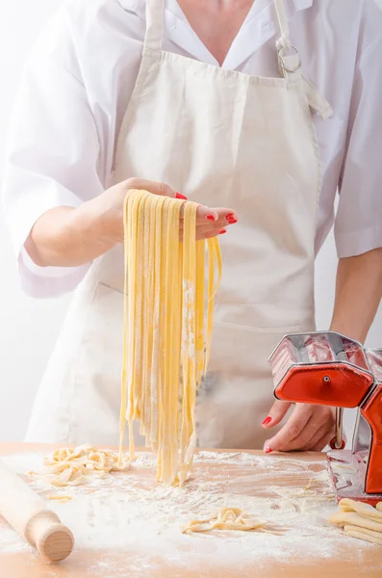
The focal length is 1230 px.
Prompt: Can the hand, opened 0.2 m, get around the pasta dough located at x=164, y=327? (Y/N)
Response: Y

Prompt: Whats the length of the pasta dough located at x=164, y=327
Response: around 0.38 m

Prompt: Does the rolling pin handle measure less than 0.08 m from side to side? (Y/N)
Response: Y

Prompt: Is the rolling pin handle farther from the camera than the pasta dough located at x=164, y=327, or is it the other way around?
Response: I think the pasta dough.

